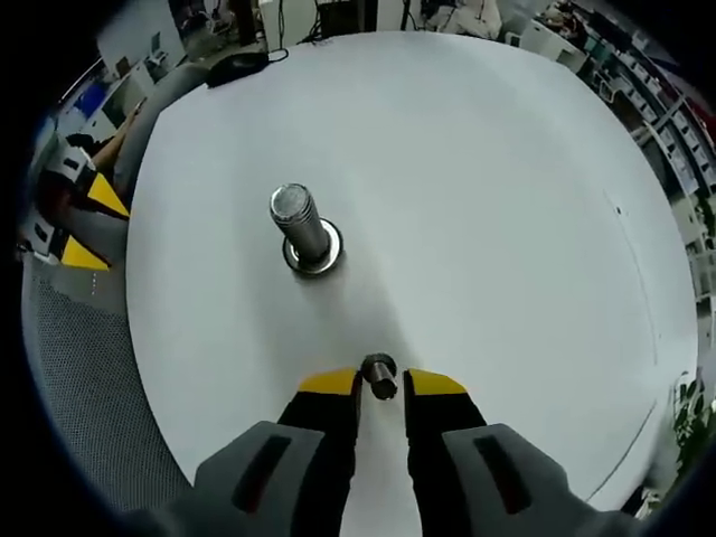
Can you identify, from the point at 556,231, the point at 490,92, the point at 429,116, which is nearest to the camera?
the point at 556,231

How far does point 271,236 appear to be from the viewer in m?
0.157

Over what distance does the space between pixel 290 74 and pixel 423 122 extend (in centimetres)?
20.0

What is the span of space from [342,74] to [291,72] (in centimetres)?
7.8

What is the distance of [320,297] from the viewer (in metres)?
0.147

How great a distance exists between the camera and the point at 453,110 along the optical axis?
0.204m

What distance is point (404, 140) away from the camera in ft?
0.609

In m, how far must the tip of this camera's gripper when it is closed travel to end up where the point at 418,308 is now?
0.040

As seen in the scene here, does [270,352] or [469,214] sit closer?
[270,352]

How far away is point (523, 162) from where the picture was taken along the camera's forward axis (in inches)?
7.41

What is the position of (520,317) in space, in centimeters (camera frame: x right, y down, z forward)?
(10.9, 3.6, 14.7)

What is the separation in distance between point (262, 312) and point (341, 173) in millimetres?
118

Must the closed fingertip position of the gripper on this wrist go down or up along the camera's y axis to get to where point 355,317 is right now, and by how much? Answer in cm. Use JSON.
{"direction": "up", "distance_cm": 2.5}

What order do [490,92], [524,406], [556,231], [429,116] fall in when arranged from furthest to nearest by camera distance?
[490,92] → [429,116] → [556,231] → [524,406]

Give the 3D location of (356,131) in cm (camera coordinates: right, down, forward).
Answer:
(-1.5, -12.3, 18.7)

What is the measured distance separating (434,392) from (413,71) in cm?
34.1

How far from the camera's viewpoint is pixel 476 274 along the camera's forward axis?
6.08 inches

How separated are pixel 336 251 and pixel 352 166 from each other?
0.262 ft

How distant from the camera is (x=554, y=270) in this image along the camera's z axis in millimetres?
158

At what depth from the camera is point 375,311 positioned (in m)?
0.146

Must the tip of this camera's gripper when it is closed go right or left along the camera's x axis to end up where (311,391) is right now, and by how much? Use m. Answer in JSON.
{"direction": "left", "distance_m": 0.035}

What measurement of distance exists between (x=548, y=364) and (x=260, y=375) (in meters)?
0.213

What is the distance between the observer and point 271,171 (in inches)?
6.82

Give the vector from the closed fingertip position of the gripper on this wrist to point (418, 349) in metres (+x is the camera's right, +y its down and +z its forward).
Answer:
(0.018, -0.004, 0.013)

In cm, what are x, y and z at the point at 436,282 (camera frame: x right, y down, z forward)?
(4.2, 1.0, 15.2)

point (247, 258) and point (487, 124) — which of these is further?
point (487, 124)

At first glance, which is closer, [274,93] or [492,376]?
[492,376]
